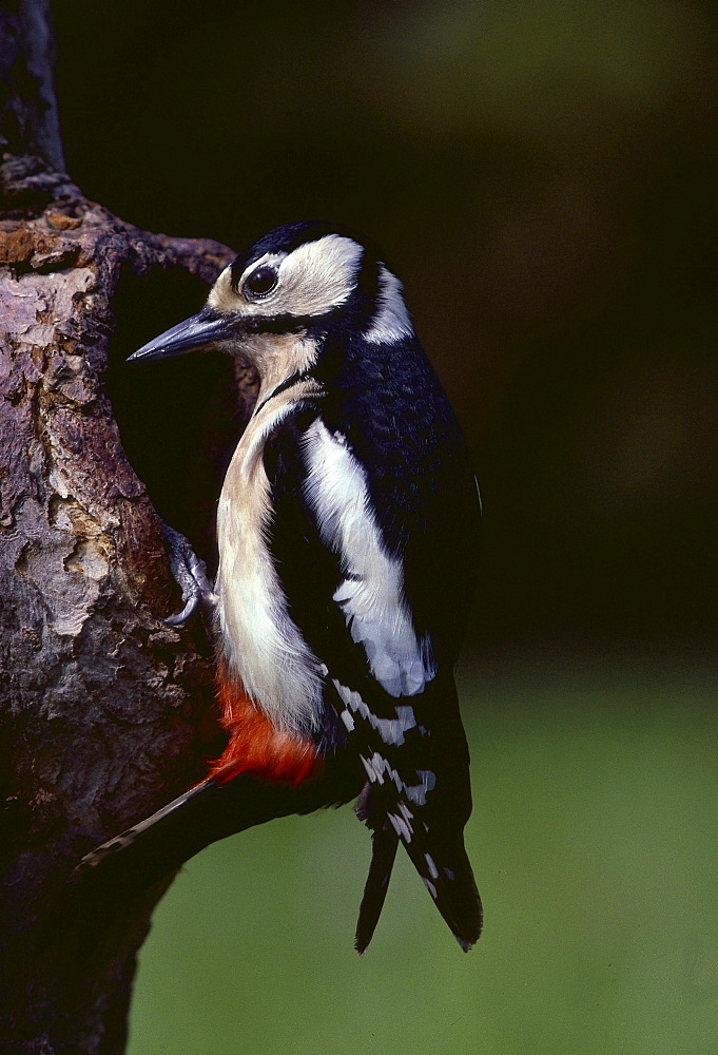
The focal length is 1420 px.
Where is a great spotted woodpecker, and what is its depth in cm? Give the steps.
Location: (338, 560)
Opposite edges: (302, 228), (365, 945)
Apparent size = √((365 − 302)² + (945 − 228)²) = 720 px
Actual size ≈ 18.0 cm
Distance = focal length × actual size ÷ apparent size = 1420 × 18.0 ÷ 720 = 35.5 cm
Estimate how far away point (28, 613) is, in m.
0.34
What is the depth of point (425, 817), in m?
0.35
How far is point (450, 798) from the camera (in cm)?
35.6
